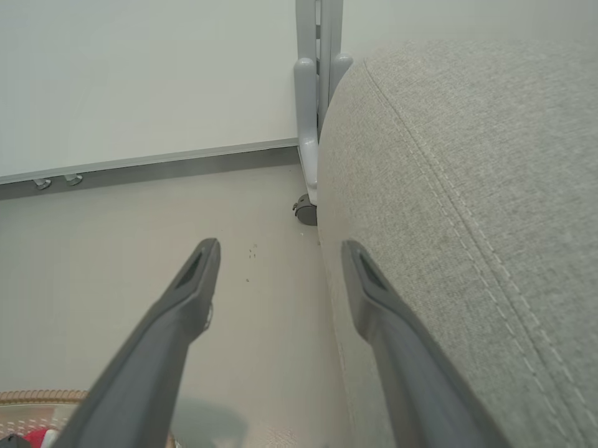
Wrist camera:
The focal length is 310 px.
How far away does the pale wall near (89, 81) sit from the point where this was shot? Report lengths in m. Digits only. Answer: 0.519
What's the depth to point (408, 195)? Report lengths in m. Digits only. Answer: 0.177
How far is point (96, 178) from where the picture was taken? Report lengths in m. Digits only. Answer: 0.730
Distance from camera to point (540, 228): does it exceed 0.08m? (yes/no) Answer: Yes.
Q: distance between the pale wall near (89, 81) and point (392, 109)? Report lengths in m. Digits only. Answer: 0.570
From this vantage point, how far off is point (392, 109)? Report lengths in m. Digits only. Answer: 0.225
